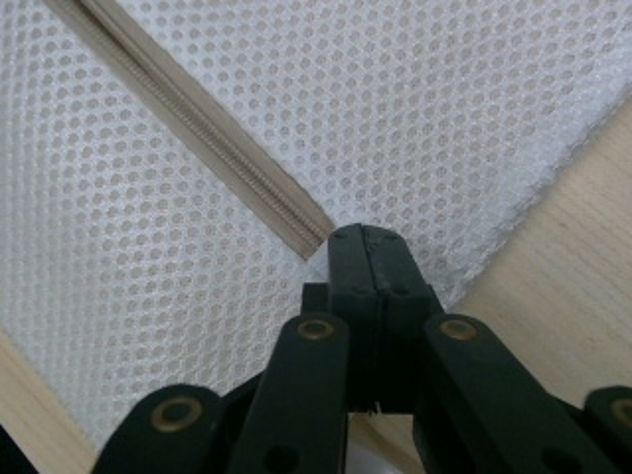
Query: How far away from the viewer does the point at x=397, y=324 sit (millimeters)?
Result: About 73 mm
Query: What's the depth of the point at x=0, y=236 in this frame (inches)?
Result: About 5.3 in
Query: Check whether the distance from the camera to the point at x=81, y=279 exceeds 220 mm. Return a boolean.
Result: False
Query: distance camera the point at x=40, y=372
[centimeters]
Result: About 12.8 cm
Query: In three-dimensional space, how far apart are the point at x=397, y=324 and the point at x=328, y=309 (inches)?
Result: About 0.5 in
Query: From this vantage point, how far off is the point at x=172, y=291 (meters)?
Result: About 0.121 m
